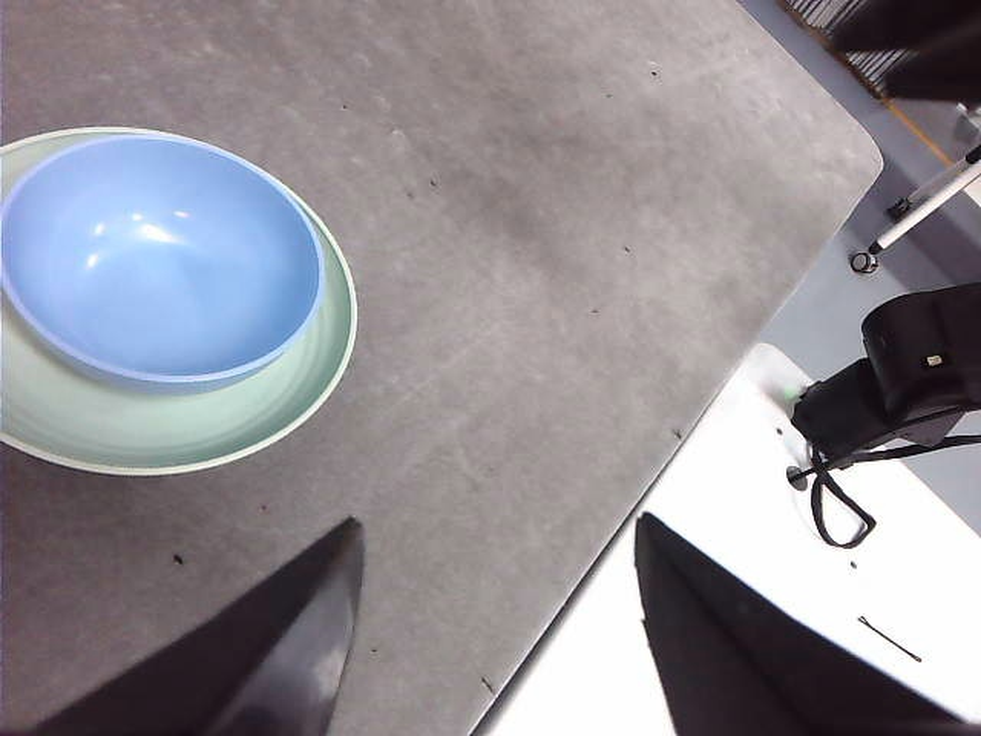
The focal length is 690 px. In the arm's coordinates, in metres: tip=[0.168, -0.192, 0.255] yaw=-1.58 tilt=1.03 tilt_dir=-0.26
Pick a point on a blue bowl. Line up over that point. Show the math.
Blue bowl: at (155, 253)
Spot straight below the gripper: (299, 732)
Gap right in the image ≈ -0.113 m
Gap up in the image ≈ 0.211 m
Image right, in the arm's axes = (cos(yaw), sin(yaw)) = (cos(-1.58), sin(-1.58)) = (-0.009, -1.000)
Image up, in the arm's axes = (-sin(yaw), cos(yaw)) = (1.000, -0.009)
Move = gap right × image right + gap up × image up = -0.113 × (-0.009, -1.000) + 0.211 × (1.000, -0.009) = (0.212, 0.111) m
Target = tip + move = (0.168, -0.192) + (0.212, 0.111) = (0.380, -0.081) m
Distance to move = √(0.212² + 0.111²) = 0.239 m
Lined up already (within 0.02 m)? 0.239 ≥ 0.02, so no
